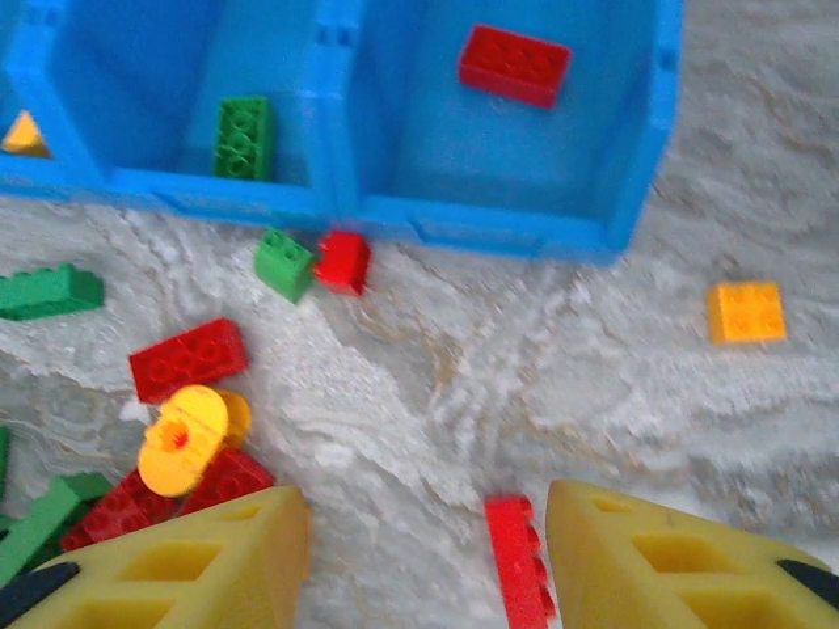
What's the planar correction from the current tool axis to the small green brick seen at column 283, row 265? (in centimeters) The gripper should go 8.2cm left and 3.1cm down.
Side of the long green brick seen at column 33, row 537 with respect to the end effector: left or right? I'd say left.
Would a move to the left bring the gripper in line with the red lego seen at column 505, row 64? no
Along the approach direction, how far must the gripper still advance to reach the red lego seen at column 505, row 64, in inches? 11.4in.
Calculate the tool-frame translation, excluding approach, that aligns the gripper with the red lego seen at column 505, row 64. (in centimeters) You'd move 5.3cm right and 7.8cm up.
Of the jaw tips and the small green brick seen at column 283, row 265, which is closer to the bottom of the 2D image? The jaw tips are closer to the bottom edge than the small green brick seen at column 283, row 265.
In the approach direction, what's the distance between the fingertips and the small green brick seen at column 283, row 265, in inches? About 8.6in.
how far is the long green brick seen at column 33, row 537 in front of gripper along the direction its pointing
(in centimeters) About 13.5cm along the axis.
